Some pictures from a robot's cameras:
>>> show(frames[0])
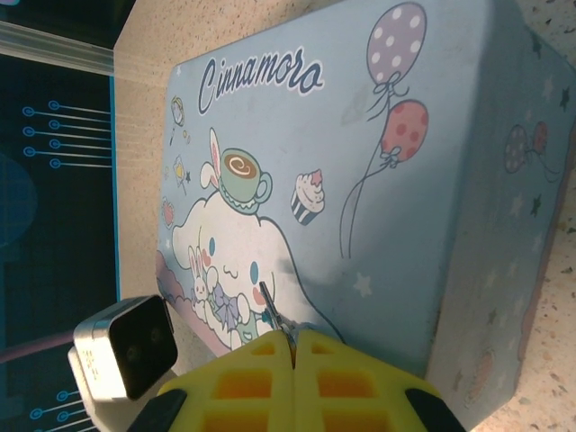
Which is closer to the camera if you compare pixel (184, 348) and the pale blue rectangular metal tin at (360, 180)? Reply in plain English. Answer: The pale blue rectangular metal tin at (360, 180) is closer.
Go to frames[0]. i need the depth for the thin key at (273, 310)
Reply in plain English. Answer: I'd say 4.4 inches.
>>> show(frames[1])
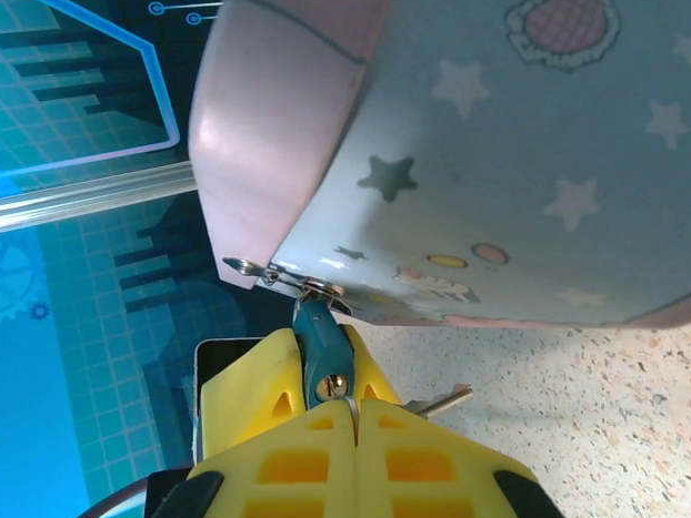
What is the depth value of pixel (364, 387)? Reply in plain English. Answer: 4.3 inches.
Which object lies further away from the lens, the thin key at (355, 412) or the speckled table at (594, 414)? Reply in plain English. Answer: the speckled table
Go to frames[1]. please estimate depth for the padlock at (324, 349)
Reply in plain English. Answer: Looks like 4.0 inches.
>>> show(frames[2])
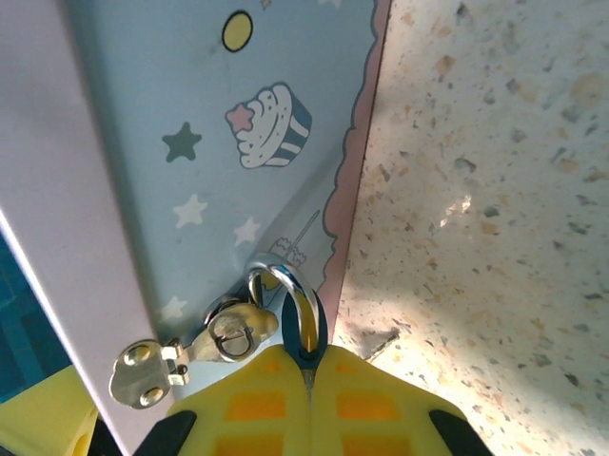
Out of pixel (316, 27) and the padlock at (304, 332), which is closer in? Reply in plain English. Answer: Should be pixel (316, 27).
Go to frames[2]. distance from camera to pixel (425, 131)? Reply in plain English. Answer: 3.1 inches.
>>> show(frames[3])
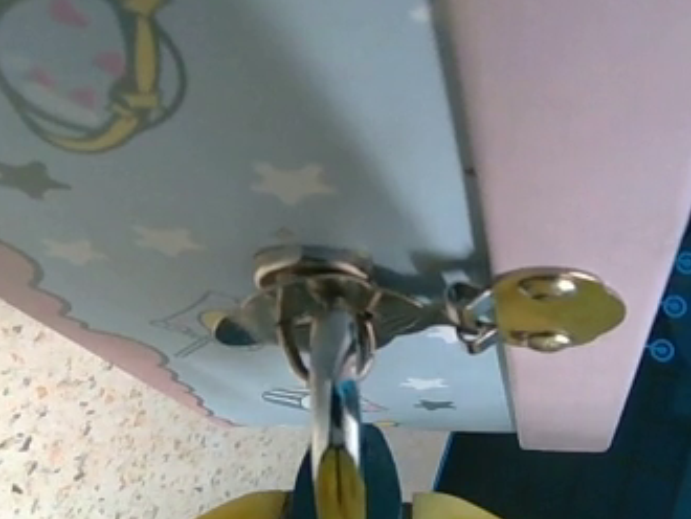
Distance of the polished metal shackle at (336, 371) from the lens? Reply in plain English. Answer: It's roughly 2.9 inches from the lens.
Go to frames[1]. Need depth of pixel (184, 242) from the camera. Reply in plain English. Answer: Pixel (184, 242) sits about 30.6 inches away.
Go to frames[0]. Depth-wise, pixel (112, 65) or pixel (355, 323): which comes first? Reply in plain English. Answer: Looks like pixel (355, 323).
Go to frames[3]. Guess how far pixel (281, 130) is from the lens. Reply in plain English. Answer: About 2.2 inches from the camera.
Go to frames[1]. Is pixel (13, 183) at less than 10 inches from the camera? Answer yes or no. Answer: No
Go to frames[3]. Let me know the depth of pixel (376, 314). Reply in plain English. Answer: Depth: 3.2 inches.
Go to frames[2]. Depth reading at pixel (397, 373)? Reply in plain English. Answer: About 4.5 inches.
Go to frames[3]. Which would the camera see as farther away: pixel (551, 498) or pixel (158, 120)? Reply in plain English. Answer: Pixel (551, 498) is the farther one.
